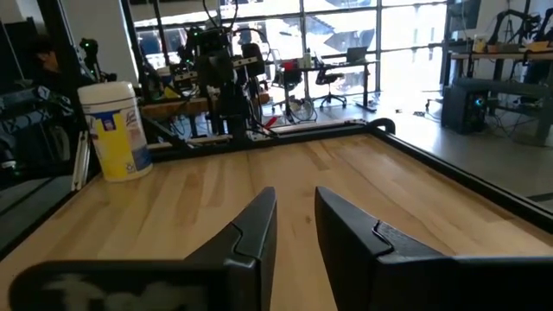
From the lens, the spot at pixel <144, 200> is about 54 cm away.
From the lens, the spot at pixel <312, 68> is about 426 cm away.
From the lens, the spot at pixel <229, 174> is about 62 cm away.
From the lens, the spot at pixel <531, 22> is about 316 cm away.
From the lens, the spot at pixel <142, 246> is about 40 cm away.
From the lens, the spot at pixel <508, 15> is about 334 cm away.
